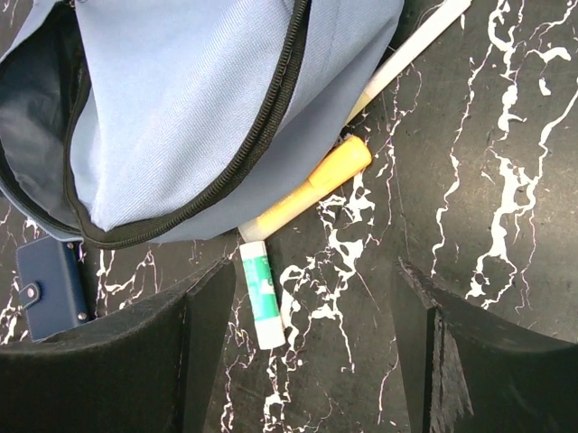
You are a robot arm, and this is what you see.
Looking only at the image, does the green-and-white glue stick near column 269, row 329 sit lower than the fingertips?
Yes.
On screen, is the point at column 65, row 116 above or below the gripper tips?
Above.
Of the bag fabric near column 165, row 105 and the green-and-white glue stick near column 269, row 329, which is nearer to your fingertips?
The bag fabric.
